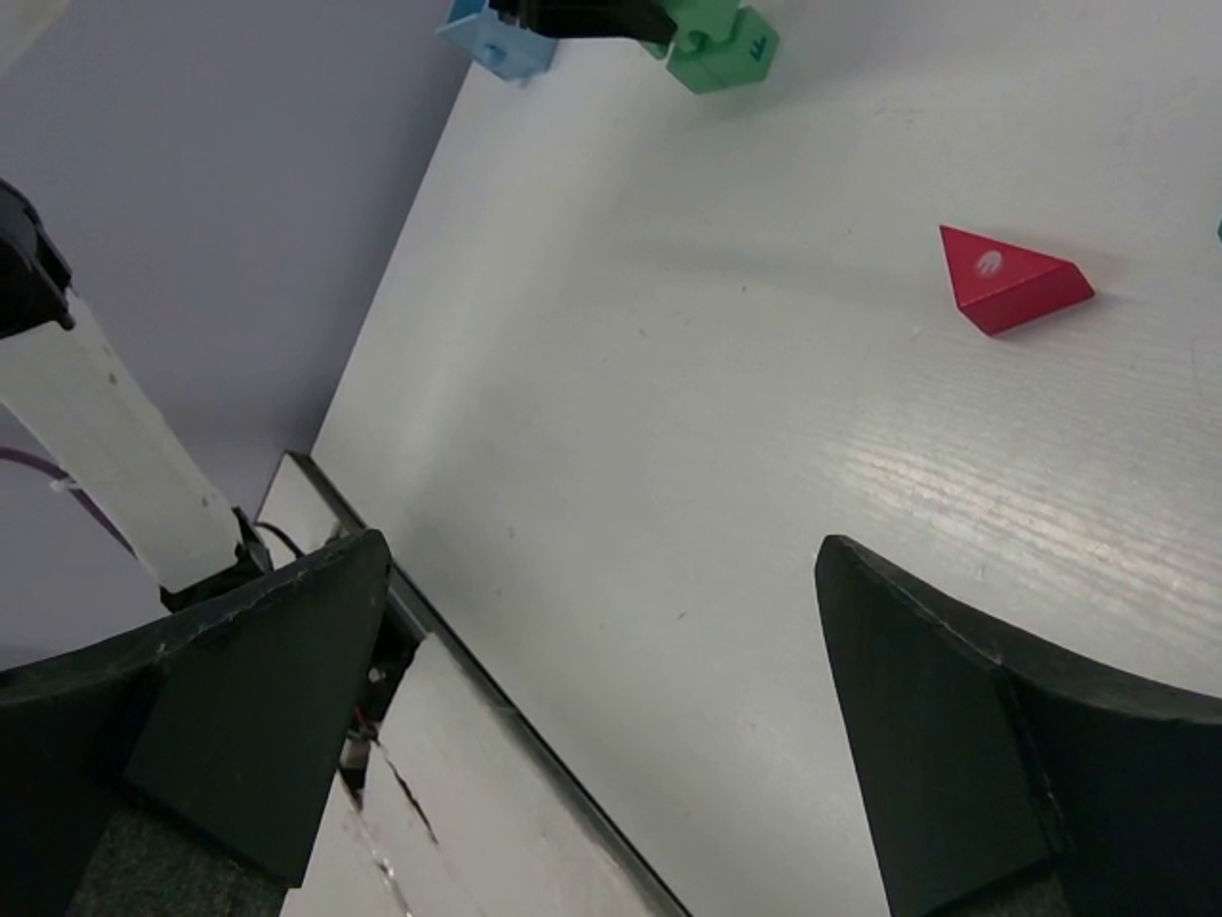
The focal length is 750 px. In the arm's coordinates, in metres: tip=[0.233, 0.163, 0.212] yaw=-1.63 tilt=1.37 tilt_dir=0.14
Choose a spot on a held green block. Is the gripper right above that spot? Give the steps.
Held green block: at (726, 48)
Going straight down, the gripper lands at: (985, 660)
Gap right in the picture ~ -0.068 m
Gap up in the picture ~ 0.348 m
Picture right, in the arm's axes = (cos(yaw), sin(yaw)) = (cos(-1.63), sin(-1.63)) = (-0.059, -0.998)
Picture up, in the arm's axes = (-sin(yaw), cos(yaw)) = (0.998, -0.059)
Move = gap right * picture right + gap up * picture up = -0.068 * (-0.059, -0.998) + 0.348 * (0.998, -0.059) = (0.351, 0.047) m
New position = tip + move = (0.233, 0.163) + (0.351, 0.047) = (0.584, 0.210) m
Length of the move = sqrt(0.351**2 + 0.047**2) = 0.354 m
Lined up (within 0.02 m)? 0.354 >= 0.02, so no
